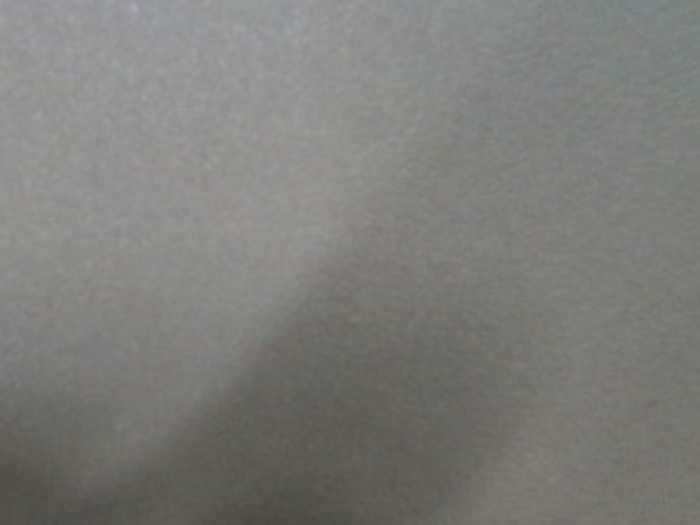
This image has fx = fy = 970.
- Please tell me the depth of the spot at pixel x=101, y=58 as seen from the camera.
- approx. 0.125 m
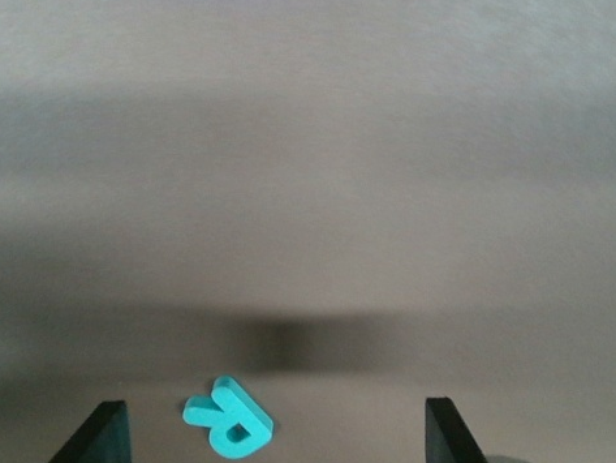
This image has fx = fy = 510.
- Please tell me the depth of the spot at pixel x=324, y=200 as seen from the camera.
- approx. 0.195 m
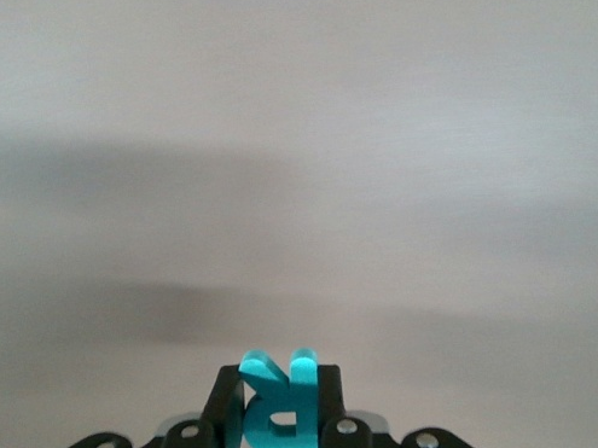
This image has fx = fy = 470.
- Please tell me the depth of the spot at pixel x=454, y=359 as seen from the camera.
- approx. 0.269 m
